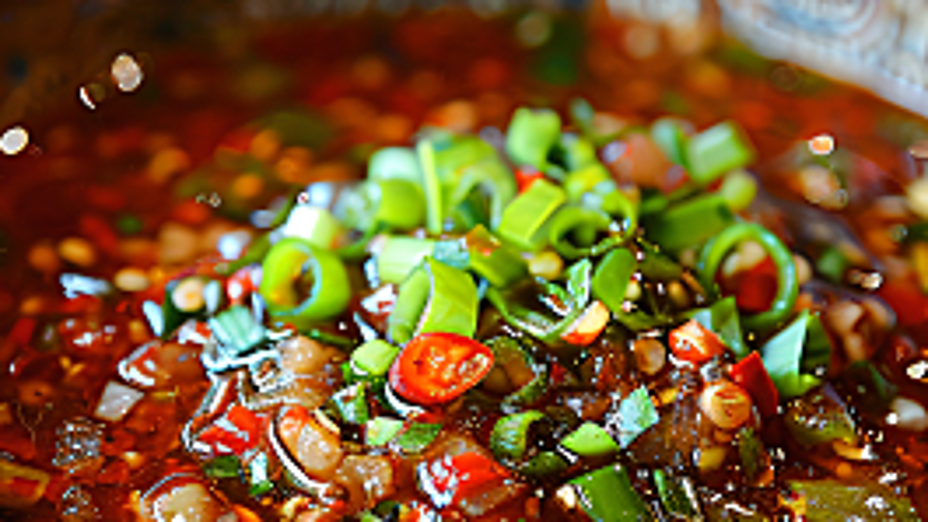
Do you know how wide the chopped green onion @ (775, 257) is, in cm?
1.0cm
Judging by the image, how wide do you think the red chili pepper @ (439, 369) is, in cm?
0.8cm
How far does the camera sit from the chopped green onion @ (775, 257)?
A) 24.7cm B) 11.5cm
A
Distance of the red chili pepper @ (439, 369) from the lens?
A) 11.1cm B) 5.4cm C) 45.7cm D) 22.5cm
D
